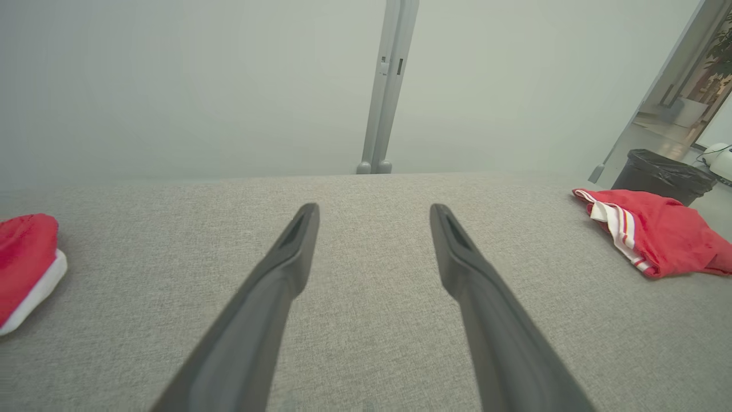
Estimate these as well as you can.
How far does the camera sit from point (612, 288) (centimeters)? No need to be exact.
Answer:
Close to 29 centimeters.
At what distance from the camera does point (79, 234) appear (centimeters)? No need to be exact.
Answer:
The camera is 24 centimeters from point (79, 234).
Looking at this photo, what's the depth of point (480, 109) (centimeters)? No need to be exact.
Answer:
I'd estimate 78 centimeters.
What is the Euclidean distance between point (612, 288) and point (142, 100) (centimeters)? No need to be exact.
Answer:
I get 79 centimeters.
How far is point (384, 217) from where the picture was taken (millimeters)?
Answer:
Somewhere near 331 millimeters.
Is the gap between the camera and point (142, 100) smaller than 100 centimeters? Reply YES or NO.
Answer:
YES.
